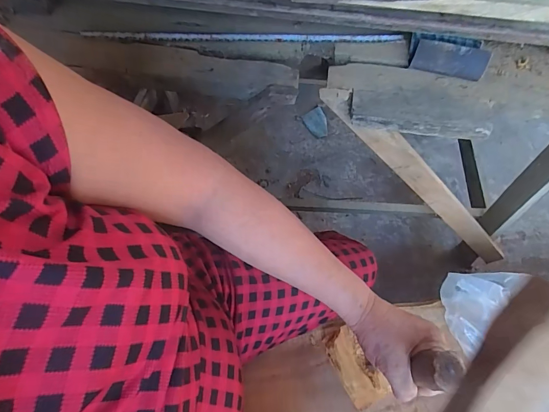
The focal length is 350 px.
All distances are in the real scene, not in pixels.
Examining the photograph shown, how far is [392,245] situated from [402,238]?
0.141 ft

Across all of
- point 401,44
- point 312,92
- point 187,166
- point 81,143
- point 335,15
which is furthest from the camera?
point 312,92

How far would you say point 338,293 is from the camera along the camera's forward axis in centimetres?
35.0

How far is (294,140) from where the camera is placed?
1240mm

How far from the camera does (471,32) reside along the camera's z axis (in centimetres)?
45.2

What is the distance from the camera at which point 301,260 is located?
1.097ft

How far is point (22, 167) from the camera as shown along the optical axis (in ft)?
0.582

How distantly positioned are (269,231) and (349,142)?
960 mm

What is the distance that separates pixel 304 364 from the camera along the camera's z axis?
0.540 m

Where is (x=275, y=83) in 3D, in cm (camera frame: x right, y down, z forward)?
(0.3, -17.3, 48.5)

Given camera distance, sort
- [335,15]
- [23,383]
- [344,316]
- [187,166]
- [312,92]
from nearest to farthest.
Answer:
[23,383]
[187,166]
[344,316]
[335,15]
[312,92]

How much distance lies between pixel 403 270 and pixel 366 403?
577mm

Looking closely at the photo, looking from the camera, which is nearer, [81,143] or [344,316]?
[81,143]

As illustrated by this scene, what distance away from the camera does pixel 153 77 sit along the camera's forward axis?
50.0 cm

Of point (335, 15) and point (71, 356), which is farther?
point (335, 15)

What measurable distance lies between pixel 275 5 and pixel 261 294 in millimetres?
391

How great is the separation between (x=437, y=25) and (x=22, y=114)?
0.488m

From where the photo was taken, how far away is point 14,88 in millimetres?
170

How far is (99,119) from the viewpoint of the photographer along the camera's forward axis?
8.74 inches

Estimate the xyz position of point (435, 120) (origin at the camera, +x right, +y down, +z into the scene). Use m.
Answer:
(0.218, -0.115, 0.447)

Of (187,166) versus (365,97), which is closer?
(187,166)

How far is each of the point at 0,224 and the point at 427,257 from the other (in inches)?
39.91

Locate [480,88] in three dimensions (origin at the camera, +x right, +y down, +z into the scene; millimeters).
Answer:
(298, -169, 471)
